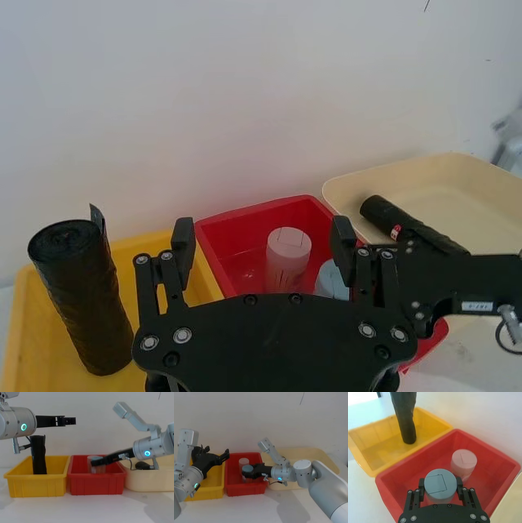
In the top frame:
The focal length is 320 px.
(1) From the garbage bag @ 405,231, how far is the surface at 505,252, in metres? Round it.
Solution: 0.17 m.
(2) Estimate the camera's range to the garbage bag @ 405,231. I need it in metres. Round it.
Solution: 0.44 m.
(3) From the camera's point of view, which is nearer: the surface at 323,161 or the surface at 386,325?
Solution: The surface at 386,325.
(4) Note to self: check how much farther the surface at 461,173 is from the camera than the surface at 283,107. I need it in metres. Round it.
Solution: 0.16 m.
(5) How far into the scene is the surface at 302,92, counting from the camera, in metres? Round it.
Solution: 0.42 m.
